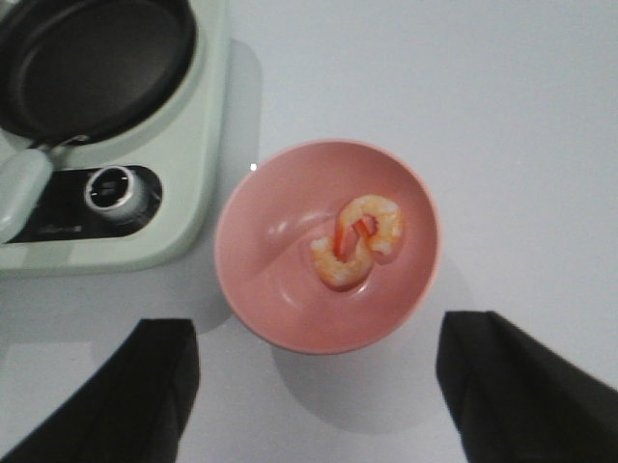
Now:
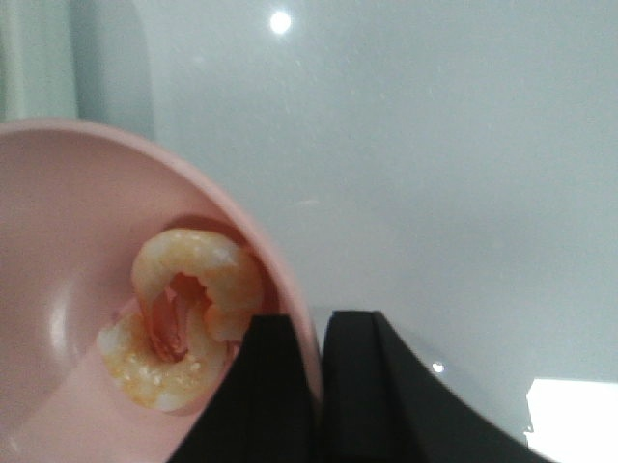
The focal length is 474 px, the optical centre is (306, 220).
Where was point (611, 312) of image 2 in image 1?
[537, 211]
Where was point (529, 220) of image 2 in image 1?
[489, 165]
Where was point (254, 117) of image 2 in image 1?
[326, 109]
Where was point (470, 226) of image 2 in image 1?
[457, 168]
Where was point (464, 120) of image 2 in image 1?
[452, 115]
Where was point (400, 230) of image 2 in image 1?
[415, 169]
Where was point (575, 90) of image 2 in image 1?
[510, 103]
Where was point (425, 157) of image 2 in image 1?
[430, 132]
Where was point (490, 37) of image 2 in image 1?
[464, 76]
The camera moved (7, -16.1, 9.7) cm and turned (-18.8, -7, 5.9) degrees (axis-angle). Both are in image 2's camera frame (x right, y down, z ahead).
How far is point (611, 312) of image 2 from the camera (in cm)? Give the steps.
Match in image 1: (537, 211)
Lens distortion: small
Corrected for the turn = (537, 211) rotated by (18.8, 7, -5.9) degrees = (624, 10)
Shift in y = 10 - 312 = -302 px
Pixels from centre = 10 - 220 = -210 px
Depth = (focal length * move down - pixels from centre * move ahead) / shift = (474 * (-16.1) - (-210) * 9.7) / (-302) = (-7631.4 - (-2037)) / (-302) = -5594.4 / (-302) = 18.5 cm
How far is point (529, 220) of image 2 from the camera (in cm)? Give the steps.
Match in image 1: (489, 165)
Lens distortion: small
Corrected for the turn = (489, 165) rotated by (18.8, 7, -5.9) degrees = (568, -41)
Shift in y = -41 - 220 = -261 px
Pixels from centre = -41 - 220 = -261 px
Depth = (focal length * move down - pixels from centre * move ahead) / shift = (474 * (-16.1) - (-261) * 9.7) / (-261) = (-7631.4 - (-2531.7)) / (-261) = -5099.7 / (-261) = 19.5 cm
